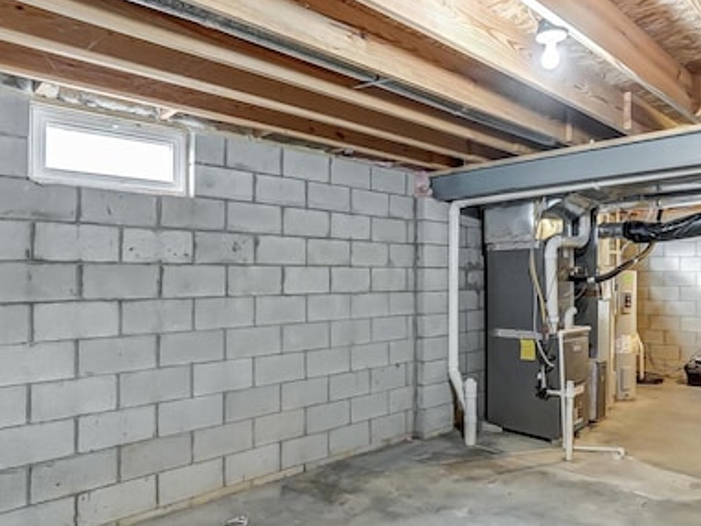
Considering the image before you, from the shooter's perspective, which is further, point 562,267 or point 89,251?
point 562,267

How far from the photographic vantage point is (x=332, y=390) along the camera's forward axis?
376 cm

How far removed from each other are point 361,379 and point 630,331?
3503 mm

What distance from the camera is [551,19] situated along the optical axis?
178 cm

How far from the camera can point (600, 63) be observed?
2474 mm

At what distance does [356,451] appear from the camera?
12.7 feet

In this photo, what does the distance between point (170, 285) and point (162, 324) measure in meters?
0.21

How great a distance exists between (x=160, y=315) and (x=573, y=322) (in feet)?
10.1

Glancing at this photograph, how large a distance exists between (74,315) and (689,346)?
6683 millimetres

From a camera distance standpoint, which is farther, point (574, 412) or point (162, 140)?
point (574, 412)

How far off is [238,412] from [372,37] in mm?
2221

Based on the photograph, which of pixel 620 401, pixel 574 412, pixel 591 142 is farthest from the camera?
pixel 620 401

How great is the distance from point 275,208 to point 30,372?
152cm

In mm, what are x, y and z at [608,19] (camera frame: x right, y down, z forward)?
(932, -878, 1935)

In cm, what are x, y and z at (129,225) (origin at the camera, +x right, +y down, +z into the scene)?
(-110, -19, 296)

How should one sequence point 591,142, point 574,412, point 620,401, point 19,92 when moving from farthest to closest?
point 620,401
point 574,412
point 591,142
point 19,92

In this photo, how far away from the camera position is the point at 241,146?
3.36 metres

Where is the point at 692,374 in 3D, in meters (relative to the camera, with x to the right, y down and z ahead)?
(3.99, 1.30, 6.04)

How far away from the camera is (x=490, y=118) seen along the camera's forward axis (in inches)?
112

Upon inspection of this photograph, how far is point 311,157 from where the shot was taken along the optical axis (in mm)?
3669

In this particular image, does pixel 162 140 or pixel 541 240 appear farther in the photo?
pixel 541 240

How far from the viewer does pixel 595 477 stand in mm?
3290

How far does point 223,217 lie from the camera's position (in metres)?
3.29
